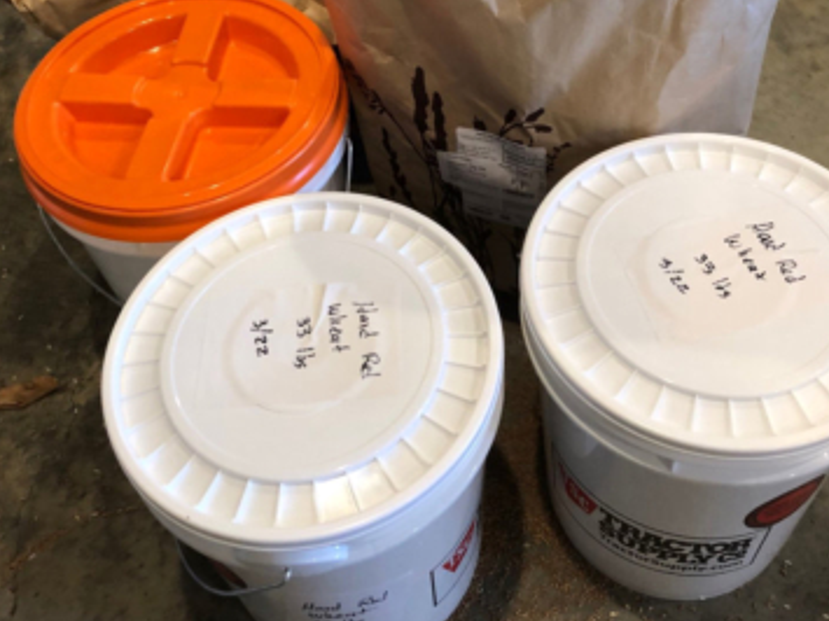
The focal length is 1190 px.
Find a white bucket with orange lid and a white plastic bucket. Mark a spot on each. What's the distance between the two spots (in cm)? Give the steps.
White bucket with orange lid: pixel (178, 120), depth ≈ 111.0 cm
White plastic bucket: pixel (323, 426), depth ≈ 90.6 cm
Difference across the image ≈ 28.8 cm
Depth difference = 111.0 - 90.6 = 20.4 cm
Straight-line distance = sqrt(difference across the image^2 + depth difference^2) = sqrt(28.8^2 + 20.4^2) = 35.3 cm
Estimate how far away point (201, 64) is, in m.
1.162
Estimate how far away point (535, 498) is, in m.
1.233
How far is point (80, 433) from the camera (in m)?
1.297
